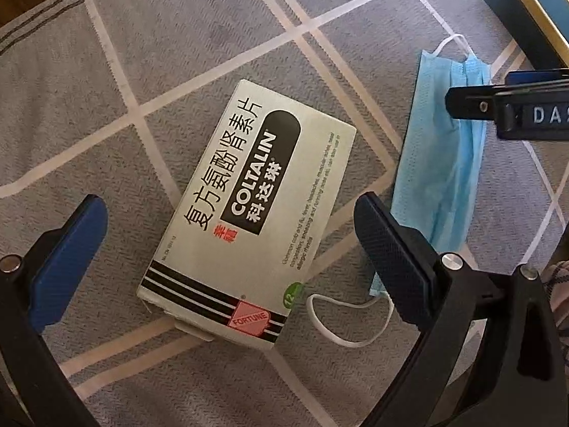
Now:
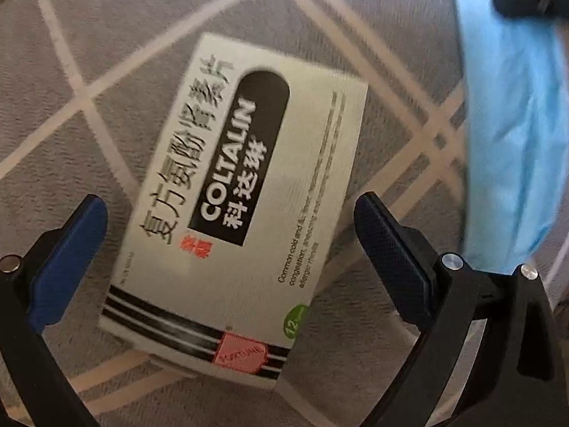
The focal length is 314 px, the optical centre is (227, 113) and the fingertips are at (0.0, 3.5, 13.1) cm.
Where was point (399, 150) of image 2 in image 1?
[376, 179]
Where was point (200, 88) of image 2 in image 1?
[237, 120]
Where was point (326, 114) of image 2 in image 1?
[324, 148]
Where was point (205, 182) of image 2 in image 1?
[235, 188]
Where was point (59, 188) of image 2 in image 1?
[108, 184]
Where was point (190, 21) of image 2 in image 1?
[227, 65]
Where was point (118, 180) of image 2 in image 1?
[161, 182]
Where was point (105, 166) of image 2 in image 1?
[151, 171]
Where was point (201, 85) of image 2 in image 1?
[237, 118]
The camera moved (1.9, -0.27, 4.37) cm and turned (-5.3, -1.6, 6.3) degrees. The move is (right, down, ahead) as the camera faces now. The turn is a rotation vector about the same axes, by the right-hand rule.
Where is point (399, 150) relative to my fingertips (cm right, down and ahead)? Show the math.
Match in image 1: (376, 179)
Lens distortion: too large to triangulate
Depth by eye: about 12.2 cm
Right of the camera: about 7.5 cm
Down from the camera: about 1.6 cm
From the fingertips = (right, down, depth) - fingertips = (7.5, 1.6, 12.2) - (0.0, 3.5, 13.1) = (7.5, -1.9, -0.9) cm
Between the fingers? no
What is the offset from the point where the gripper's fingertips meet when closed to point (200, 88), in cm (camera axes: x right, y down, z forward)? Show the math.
Match in image 1: (237, 120)
Lens distortion: small
Corrected for the turn = (237, 120) rotated by (5.3, 1.6, -6.3) degrees = (245, 89)
Shift in x = 245 - 200 = 45 px
Pixels from centre = 245 - 227 = 18 px
Depth = (focal length * move right - pixels from centre * move ahead) / shift = (314 * 1.9 - 18 * 4.37) / 45 = (596.6 - 78.66) / 45 = 517.94 / 45 = 11.5 cm
Right of the camera = (x - centre x) * depth / focal length = (200 - 227) * 11.5 / 314 = -1.0 cm
Down from the camera = (y - centre y) * depth / focal length = (88 - 113) * 11.5 / 314 = -0.9 cm
From the fingertips = (right, down, depth) - fingertips = (-1.0, -0.9, 11.5) - (0.0, 3.5, 13.1) = (-1.0, -4.4, -1.6) cm
Between the fingers? no
